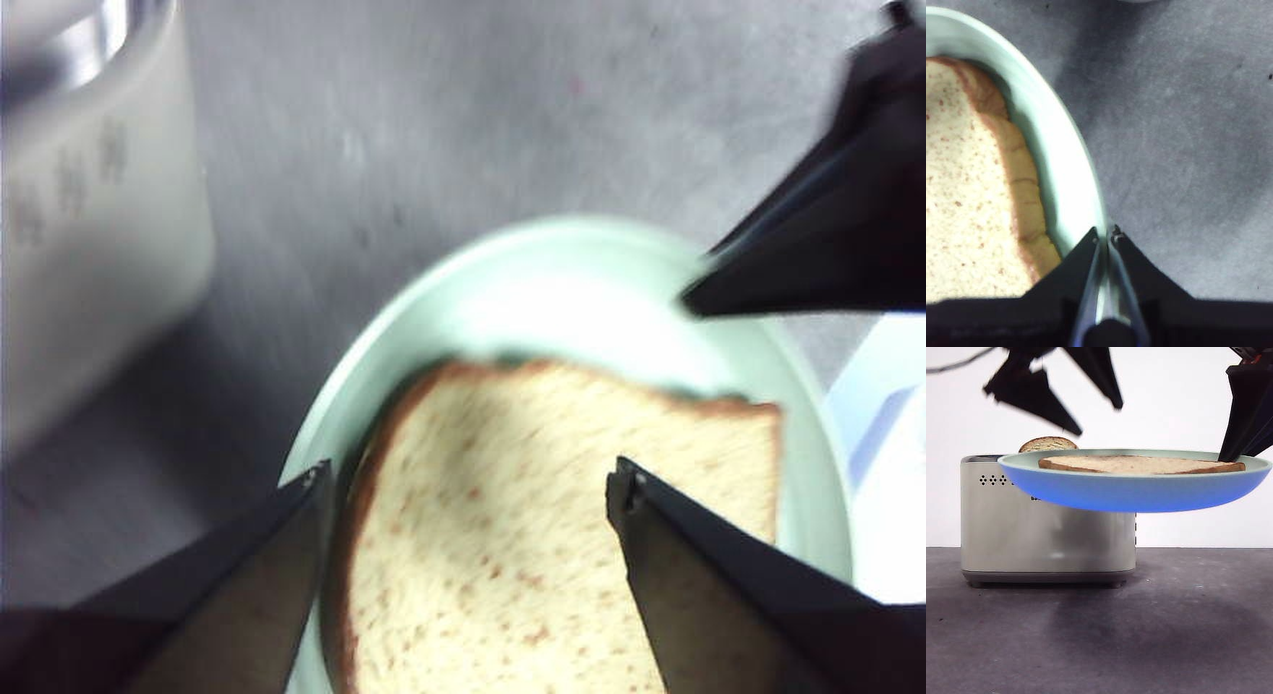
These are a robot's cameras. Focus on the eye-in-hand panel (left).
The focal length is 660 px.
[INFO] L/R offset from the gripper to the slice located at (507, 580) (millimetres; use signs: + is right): 10
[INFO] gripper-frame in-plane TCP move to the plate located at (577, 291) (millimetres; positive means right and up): (37, 9)
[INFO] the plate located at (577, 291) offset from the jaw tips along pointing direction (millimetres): 109
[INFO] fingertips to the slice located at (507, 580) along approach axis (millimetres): 50
